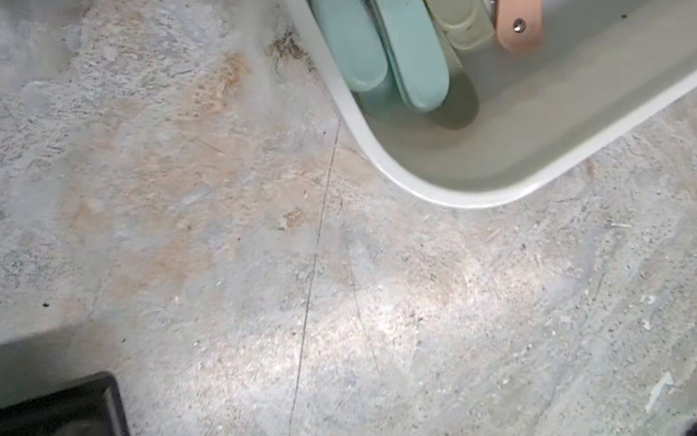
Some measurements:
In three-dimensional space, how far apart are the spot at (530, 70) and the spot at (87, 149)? 18.2 centimeters.
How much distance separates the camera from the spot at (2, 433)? 22.6 centimeters.
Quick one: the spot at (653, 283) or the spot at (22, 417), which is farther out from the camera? The spot at (653, 283).
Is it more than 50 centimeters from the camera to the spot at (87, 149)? No.
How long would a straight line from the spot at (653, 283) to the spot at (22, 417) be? 28.1 centimeters.
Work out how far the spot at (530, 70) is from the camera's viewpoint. 24.3 centimeters.
